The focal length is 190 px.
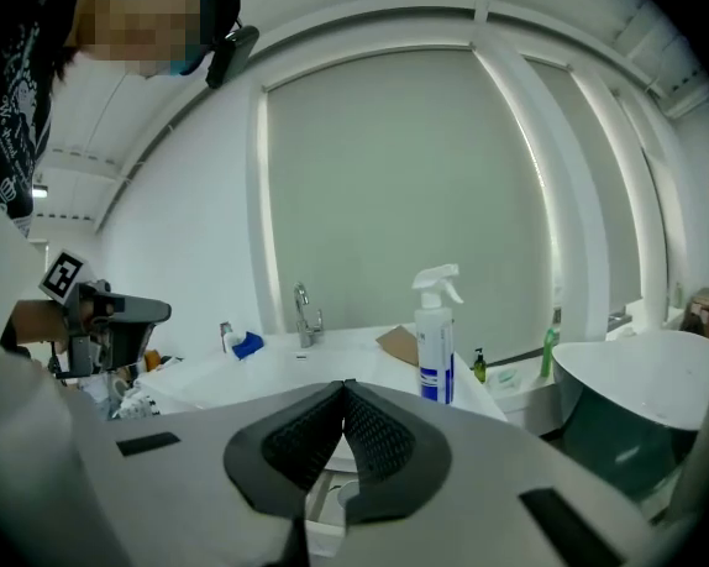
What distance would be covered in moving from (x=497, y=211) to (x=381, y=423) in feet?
3.546

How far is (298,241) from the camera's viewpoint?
95.4 centimetres

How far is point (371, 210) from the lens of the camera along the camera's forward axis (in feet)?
2.892

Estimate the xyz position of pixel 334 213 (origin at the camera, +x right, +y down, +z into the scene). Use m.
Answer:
(-0.103, -0.362, 0.913)

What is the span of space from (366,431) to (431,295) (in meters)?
0.237

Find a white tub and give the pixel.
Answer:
(644, 388)

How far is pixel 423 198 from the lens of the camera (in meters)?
0.836

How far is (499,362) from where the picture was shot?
0.803 metres

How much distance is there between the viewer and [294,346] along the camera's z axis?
0.726 metres

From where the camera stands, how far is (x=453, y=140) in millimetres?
783

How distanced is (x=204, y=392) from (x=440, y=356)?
2.155 feet

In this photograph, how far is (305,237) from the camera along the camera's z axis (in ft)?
3.103

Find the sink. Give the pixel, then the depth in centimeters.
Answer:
(310, 376), 53.8 centimeters

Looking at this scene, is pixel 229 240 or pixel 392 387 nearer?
pixel 392 387

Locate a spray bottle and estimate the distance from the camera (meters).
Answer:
(434, 335), 0.266 meters

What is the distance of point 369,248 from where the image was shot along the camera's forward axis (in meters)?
0.893

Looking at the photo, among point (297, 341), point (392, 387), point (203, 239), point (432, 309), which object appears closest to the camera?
point (432, 309)

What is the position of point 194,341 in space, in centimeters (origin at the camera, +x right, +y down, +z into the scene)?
(-102.3, 37.0, 92.2)

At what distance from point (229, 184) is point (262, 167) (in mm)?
243

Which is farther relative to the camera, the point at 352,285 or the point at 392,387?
the point at 352,285
